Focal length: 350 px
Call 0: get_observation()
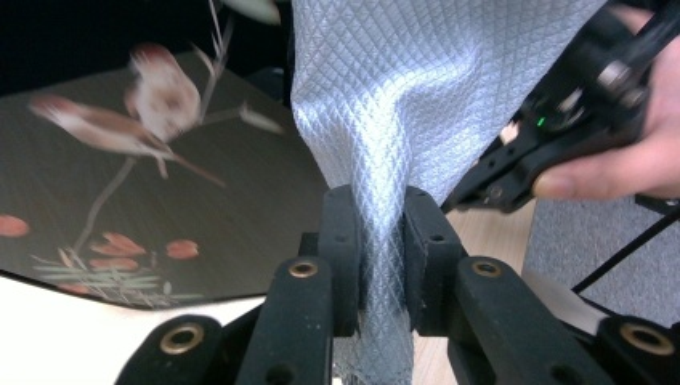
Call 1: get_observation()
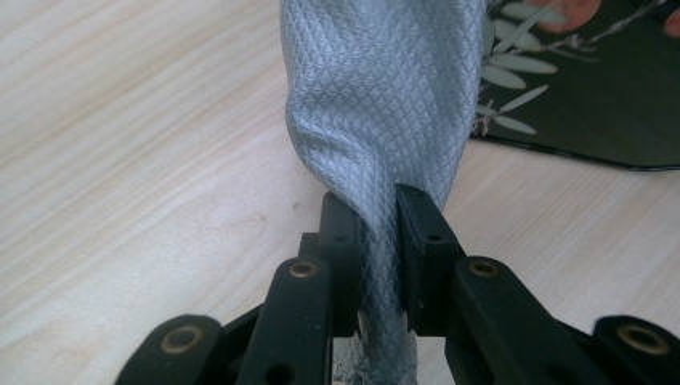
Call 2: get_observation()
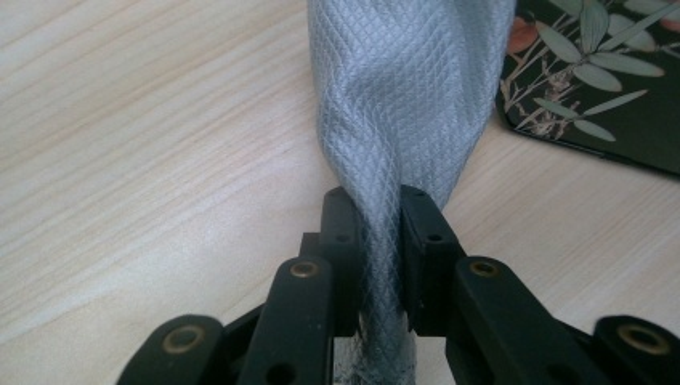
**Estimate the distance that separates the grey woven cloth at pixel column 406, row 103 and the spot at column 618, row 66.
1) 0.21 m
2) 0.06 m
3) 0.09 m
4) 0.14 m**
4

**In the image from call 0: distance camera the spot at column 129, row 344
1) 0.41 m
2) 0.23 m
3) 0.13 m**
2

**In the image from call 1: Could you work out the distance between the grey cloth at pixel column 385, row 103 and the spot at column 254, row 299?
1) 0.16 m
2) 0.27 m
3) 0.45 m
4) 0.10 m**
4

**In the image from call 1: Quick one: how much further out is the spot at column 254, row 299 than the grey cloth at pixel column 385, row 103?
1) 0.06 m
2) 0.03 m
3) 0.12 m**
1

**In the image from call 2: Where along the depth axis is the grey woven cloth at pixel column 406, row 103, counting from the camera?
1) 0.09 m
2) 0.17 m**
1

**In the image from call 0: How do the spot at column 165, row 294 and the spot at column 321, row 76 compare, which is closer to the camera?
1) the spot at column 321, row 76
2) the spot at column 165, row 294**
1

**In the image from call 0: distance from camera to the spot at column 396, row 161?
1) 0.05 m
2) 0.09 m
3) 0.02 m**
2

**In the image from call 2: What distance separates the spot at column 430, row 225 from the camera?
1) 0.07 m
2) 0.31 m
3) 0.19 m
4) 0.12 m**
1

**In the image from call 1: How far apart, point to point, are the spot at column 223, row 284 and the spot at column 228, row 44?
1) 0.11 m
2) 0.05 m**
1

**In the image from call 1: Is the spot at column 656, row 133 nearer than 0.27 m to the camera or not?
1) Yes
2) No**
1

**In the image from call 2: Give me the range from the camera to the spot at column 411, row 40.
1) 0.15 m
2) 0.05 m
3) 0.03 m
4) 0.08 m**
4

